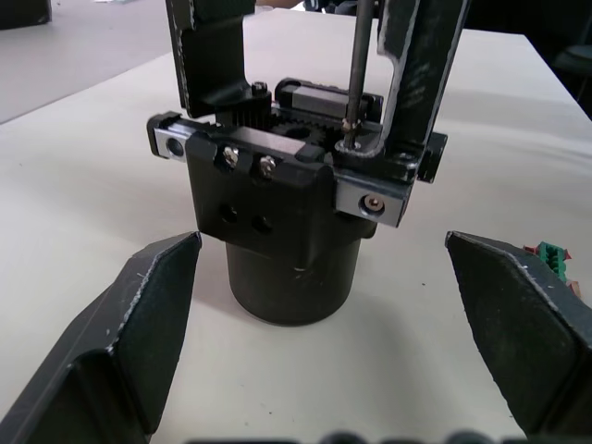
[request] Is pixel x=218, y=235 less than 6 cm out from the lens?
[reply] nope
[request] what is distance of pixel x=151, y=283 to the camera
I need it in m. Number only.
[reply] 0.068
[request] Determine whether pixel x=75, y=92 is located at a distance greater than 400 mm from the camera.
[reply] nope
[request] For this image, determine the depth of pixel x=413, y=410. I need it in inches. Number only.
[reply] 4.1
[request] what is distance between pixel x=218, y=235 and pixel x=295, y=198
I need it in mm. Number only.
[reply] 29
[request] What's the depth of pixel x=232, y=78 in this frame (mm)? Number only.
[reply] 112
